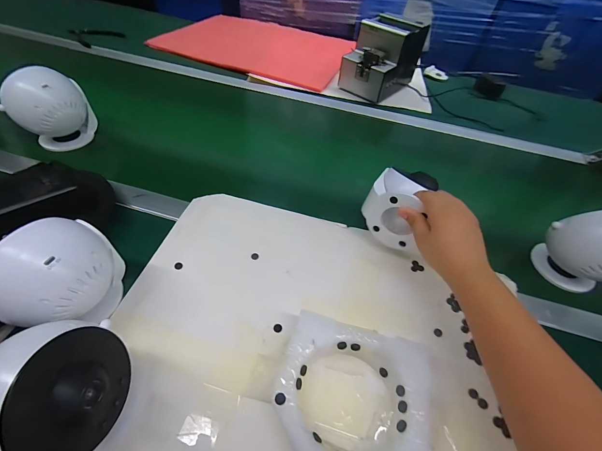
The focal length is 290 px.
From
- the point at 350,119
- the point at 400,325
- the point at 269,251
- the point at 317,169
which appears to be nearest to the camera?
the point at 400,325

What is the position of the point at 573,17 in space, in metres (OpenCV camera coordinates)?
(0.779, -0.597, 0.851)

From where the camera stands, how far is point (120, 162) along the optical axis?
1.338 m

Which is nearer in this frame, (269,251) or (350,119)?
(269,251)

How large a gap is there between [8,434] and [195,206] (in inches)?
12.69

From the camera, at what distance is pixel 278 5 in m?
0.999

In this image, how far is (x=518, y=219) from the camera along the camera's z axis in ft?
4.247

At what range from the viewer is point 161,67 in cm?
92.0

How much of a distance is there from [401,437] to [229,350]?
192 millimetres

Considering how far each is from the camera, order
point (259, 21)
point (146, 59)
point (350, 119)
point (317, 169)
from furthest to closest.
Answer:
point (317, 169) > point (350, 119) > point (259, 21) > point (146, 59)

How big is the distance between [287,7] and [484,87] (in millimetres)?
686

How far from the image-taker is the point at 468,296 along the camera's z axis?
0.305 metres

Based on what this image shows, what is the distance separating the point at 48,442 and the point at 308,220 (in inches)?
13.85

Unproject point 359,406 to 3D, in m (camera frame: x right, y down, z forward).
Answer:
(0.061, 0.190, 0.302)

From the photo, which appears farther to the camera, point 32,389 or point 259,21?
point 259,21

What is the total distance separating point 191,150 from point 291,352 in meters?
1.282

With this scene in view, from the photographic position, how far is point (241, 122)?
1342 millimetres

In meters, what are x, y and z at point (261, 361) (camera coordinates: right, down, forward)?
(-0.045, 0.151, 0.320)

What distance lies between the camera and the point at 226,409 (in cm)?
29.0

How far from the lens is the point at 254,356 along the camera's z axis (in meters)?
0.323

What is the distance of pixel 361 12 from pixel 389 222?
89.3 centimetres

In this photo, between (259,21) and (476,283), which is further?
(259,21)

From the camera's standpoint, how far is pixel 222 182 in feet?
4.861
